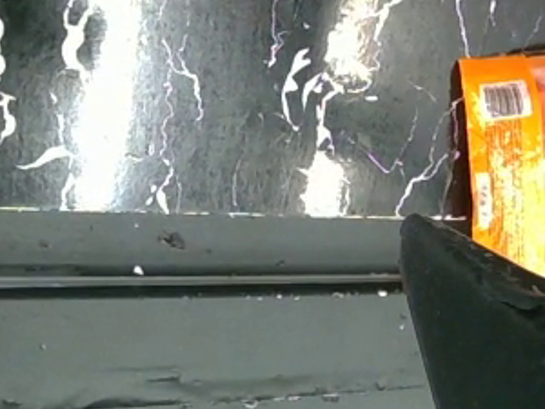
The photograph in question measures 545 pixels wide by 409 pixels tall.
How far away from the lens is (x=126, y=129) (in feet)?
1.03

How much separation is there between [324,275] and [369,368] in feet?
0.20

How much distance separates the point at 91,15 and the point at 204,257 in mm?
142

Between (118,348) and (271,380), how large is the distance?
0.290 ft

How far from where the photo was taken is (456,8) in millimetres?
360

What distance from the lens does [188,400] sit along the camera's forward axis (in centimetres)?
37.6

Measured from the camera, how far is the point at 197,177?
33.7 centimetres

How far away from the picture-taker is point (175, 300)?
0.36m

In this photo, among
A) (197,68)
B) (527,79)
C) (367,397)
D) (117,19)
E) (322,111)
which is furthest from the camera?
(367,397)

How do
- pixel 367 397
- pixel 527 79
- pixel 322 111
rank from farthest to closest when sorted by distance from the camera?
1. pixel 367 397
2. pixel 527 79
3. pixel 322 111

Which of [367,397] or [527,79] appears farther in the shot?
[367,397]

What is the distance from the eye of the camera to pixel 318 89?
34.6 cm

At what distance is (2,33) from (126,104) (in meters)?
0.06

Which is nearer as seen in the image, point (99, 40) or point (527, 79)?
point (99, 40)

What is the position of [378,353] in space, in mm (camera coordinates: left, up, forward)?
(-59, -83, 416)

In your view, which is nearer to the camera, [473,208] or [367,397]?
[473,208]

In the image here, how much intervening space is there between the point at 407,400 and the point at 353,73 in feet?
0.66

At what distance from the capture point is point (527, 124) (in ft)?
1.23

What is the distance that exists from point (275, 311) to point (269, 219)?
0.160ft

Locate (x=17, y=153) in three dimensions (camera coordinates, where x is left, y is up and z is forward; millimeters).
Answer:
(112, 22, 300)

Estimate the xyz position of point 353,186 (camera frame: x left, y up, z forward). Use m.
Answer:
(-0.041, 0.010, 0.373)

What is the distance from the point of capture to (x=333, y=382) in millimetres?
409

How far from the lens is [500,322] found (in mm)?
109
